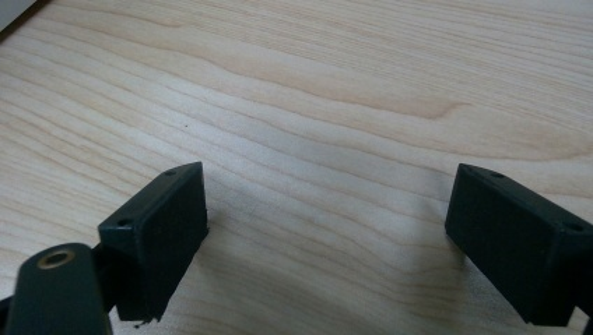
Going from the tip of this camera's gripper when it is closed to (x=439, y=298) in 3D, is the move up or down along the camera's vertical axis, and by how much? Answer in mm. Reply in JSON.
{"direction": "down", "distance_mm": 31}

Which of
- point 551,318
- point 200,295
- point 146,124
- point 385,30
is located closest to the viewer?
point 551,318

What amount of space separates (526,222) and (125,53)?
0.16 meters

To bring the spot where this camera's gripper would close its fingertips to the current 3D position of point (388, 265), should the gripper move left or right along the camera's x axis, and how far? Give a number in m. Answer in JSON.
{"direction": "right", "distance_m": 0.020}

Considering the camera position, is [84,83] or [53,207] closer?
[53,207]

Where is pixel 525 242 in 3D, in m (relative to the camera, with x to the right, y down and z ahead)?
(0.049, 0.016, 0.065)

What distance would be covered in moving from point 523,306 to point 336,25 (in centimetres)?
13.1

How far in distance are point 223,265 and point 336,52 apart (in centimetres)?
10.2

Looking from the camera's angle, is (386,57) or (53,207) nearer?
(53,207)

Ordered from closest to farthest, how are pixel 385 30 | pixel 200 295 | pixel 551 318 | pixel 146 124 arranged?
pixel 551 318, pixel 200 295, pixel 146 124, pixel 385 30

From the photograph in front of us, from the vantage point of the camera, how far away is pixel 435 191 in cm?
10.6

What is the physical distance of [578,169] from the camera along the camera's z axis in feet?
0.36

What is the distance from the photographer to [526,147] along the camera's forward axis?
0.372 feet

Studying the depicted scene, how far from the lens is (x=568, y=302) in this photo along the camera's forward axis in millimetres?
60

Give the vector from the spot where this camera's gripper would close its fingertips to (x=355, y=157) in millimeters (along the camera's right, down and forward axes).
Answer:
(13, -12, 0)

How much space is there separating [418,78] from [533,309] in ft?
0.31

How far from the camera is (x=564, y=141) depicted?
114 millimetres

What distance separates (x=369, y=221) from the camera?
0.332 ft

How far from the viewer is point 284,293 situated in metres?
0.09

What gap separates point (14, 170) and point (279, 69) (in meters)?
0.11

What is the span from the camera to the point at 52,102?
4.98 inches

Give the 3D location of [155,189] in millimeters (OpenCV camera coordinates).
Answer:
(-31, 5, 67)

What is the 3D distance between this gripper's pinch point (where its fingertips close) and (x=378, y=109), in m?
0.04

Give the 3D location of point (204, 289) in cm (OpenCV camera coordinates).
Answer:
(-2.8, 3.7, 9.2)

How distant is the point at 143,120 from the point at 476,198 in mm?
119

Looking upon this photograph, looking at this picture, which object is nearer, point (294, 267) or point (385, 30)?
point (294, 267)

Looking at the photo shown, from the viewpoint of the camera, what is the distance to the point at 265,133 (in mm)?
118
